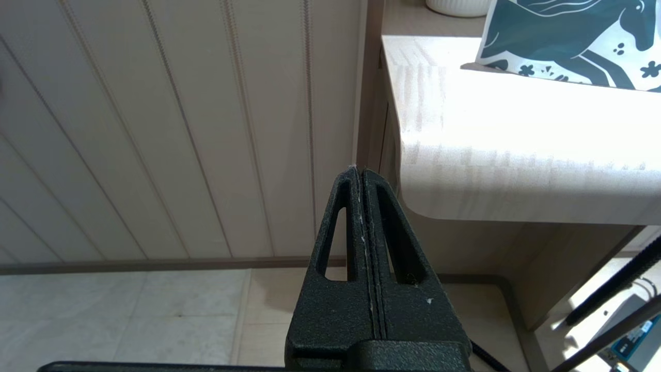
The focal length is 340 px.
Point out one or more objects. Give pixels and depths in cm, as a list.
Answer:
- bag [568,36]: 26.2 cm

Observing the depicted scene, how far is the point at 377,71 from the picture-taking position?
39.4 cm

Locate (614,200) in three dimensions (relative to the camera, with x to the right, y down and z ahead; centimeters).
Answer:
(22.0, 0.7, 25.8)

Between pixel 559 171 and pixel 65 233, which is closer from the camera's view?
pixel 559 171

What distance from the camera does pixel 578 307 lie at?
34.15 inches

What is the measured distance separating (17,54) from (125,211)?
0.394 metres

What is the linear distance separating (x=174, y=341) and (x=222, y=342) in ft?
0.419

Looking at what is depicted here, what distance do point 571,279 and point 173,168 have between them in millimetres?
920

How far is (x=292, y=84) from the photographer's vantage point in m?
0.622

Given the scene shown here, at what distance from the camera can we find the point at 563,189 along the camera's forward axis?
0.254 metres

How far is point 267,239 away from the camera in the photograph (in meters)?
0.929

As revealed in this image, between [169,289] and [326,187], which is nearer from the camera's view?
[326,187]

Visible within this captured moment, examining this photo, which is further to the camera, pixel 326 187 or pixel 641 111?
pixel 326 187

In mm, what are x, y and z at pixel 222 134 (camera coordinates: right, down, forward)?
(-226, -118, 695)

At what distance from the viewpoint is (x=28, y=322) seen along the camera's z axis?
3.096 feet

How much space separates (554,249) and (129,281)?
1.145m

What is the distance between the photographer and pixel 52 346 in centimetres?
88.9

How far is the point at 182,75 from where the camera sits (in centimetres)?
60.7
